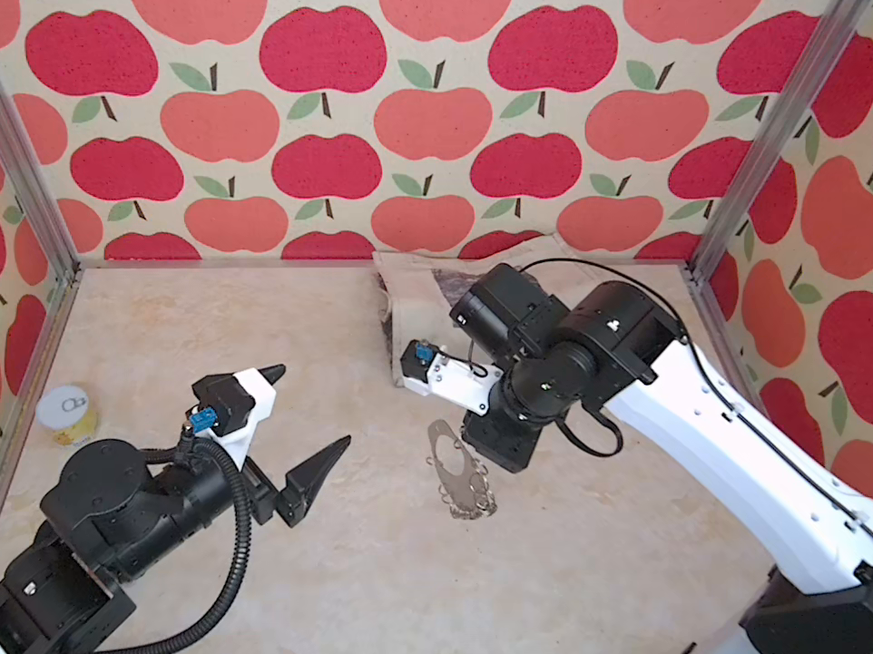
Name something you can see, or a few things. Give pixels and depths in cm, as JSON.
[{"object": "yellow tin can", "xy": [64, 411], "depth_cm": 97.2}]
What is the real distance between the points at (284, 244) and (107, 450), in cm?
83.6
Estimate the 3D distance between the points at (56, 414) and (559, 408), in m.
0.737
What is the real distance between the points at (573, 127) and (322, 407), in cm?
60.6
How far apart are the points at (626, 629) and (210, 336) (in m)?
0.754
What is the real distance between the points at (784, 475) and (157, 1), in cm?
91.9
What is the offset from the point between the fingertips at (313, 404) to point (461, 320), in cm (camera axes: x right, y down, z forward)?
12.8, -7.5, -3.4
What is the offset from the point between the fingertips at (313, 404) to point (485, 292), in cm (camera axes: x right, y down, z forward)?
14.3, -9.8, -6.1
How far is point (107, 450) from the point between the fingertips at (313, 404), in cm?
19.5
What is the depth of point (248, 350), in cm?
112.4
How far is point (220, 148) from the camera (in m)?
1.104
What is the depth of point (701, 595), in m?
0.854
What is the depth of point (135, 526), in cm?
46.6
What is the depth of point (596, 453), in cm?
57.1
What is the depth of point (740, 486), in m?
0.443
